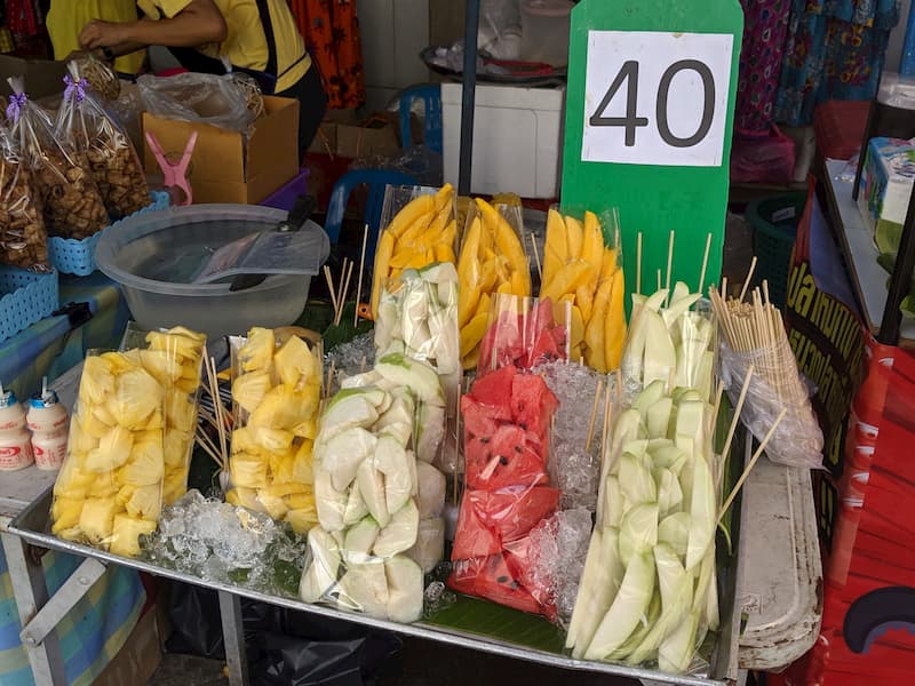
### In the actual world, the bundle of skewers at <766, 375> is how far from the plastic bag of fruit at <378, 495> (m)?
0.48 m.

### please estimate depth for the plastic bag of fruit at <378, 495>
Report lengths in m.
1.11 m.

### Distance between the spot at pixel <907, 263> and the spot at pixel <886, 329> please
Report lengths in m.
0.08 m.

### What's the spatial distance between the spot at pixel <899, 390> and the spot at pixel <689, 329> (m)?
0.30 m.

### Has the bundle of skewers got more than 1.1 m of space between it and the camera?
Yes.

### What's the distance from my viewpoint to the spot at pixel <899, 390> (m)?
1.39 m.

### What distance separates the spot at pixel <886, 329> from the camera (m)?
1.39 m.

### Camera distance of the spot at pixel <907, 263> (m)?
1.34 m.

